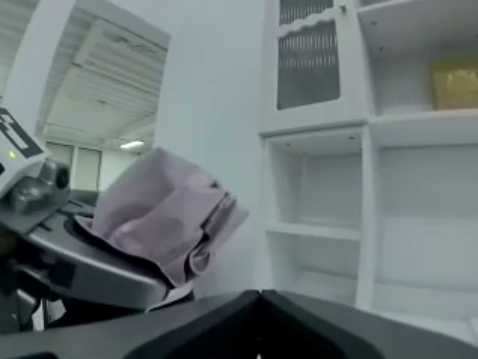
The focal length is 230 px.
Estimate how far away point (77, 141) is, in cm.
449.6
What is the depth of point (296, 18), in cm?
58.3
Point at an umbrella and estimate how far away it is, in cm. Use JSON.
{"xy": [165, 216], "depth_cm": 13.5}
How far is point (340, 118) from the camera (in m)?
0.49
